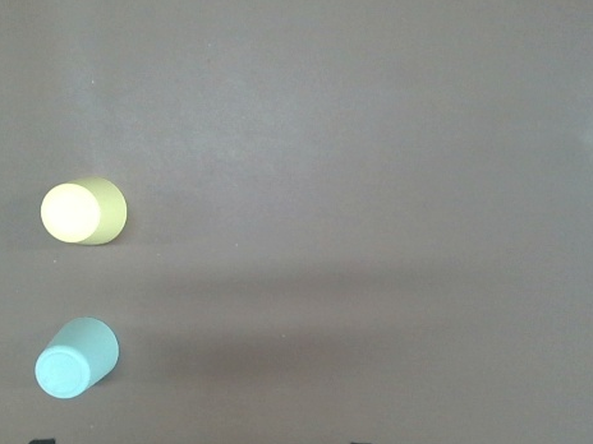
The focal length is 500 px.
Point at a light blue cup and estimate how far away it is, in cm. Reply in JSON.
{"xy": [82, 352], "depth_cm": 49.9}
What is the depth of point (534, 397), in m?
0.586
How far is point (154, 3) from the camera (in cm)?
51.9
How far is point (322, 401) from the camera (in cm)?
58.8
